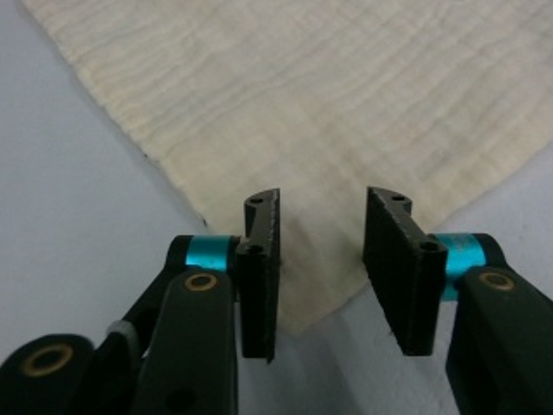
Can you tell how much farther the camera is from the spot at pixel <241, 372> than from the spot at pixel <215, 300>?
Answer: Roughly 3.2 centimeters farther from the camera.
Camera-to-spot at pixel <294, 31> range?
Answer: 15.6 centimeters.
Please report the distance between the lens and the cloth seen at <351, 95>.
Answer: 13.7 centimeters.
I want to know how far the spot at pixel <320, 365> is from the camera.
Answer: It's roughly 9.5 centimeters from the lens.
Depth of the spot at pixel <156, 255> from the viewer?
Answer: 11.3 centimeters or so.
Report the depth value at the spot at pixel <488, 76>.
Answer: It's 13.6 centimeters away.
